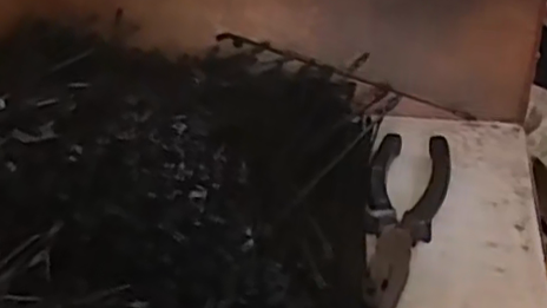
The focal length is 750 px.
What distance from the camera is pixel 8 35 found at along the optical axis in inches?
23.69

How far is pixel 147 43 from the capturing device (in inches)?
22.97

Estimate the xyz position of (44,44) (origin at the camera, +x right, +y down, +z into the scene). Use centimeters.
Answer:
(-18.2, -8.7, 60.0)

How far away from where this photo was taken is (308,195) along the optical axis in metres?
0.44

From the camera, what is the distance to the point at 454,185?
1.670 feet

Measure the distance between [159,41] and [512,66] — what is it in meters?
0.27

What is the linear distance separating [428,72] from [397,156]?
0.07 meters

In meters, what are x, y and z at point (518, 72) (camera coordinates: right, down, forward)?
(0.184, -0.061, 0.553)

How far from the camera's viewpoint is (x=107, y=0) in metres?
0.57

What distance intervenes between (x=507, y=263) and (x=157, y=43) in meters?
0.31

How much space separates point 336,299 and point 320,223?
0.158 ft

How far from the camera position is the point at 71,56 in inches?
23.69

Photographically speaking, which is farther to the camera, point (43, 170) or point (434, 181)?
point (434, 181)

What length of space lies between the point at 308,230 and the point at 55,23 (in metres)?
0.29

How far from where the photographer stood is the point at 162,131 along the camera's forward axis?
1.351ft

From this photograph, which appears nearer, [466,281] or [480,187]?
[466,281]

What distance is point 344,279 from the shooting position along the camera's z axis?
40.8 cm

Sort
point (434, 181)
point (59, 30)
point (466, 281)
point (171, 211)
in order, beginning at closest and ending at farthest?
point (171, 211) < point (466, 281) < point (434, 181) < point (59, 30)

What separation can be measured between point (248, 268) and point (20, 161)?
0.447 ft

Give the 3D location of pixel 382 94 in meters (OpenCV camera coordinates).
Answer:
(0.080, -0.043, 0.545)

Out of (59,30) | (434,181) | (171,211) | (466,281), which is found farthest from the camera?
(59,30)

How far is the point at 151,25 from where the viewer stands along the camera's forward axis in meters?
0.58

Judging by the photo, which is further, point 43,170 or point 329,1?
point 329,1
